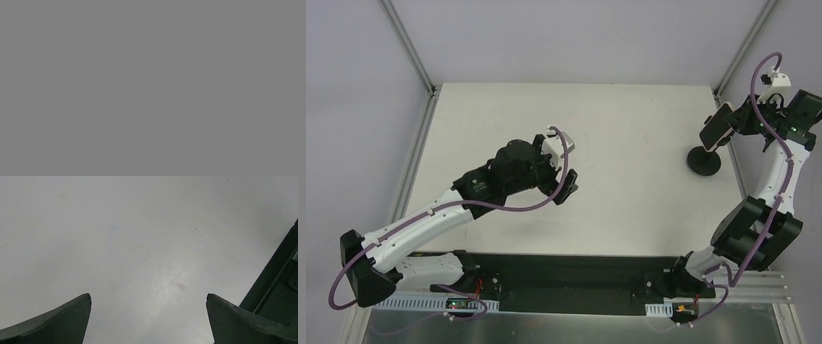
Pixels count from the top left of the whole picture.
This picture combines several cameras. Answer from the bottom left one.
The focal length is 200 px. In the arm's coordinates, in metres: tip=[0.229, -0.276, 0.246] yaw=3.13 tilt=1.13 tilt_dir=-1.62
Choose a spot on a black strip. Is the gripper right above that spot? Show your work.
Black strip: at (288, 278)
Spot straight below the gripper: (141, 314)
Error right in the picture ≈ 0.309 m
Error up in the picture ≈ 0.074 m
Picture right, in the arm's axes = (cos(yaw), sin(yaw)) = (cos(3.13), sin(3.13)) = (-1.000, 0.012)
Picture up, in the arm's axes = (-sin(yaw), cos(yaw)) = (-0.012, -1.000)
Move = error right × picture right + error up × picture up = 0.309 × (-1.000, 0.012) + 0.074 × (-0.012, -1.000) = (-0.310, -0.070) m
New position = tip + move = (0.229, -0.276) + (-0.310, -0.070) = (-0.081, -0.346) m
Length of the move = √((-0.310)² + (-0.070)²) = 0.318 m
Lined up (within 0.02 m)? 0.318 ≥ 0.02, so no
